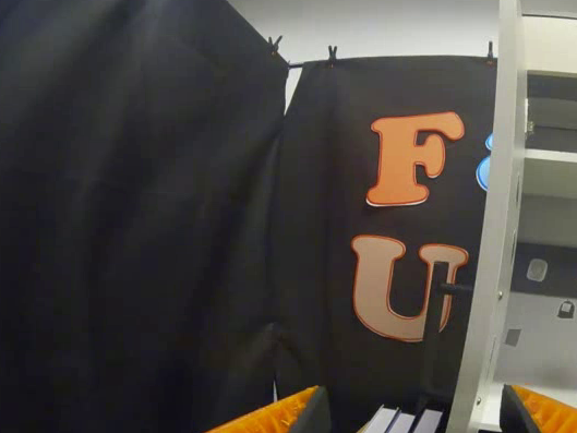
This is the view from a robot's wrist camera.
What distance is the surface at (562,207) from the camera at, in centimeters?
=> Around 54.3 centimeters.
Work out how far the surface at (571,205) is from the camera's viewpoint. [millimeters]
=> 533 millimeters, roughly.
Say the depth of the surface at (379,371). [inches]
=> 33.5 inches, roughly.
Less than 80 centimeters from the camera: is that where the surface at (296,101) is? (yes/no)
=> no
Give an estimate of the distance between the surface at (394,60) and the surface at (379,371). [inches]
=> Estimated: 44.5 inches.
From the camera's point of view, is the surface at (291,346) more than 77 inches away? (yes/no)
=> no
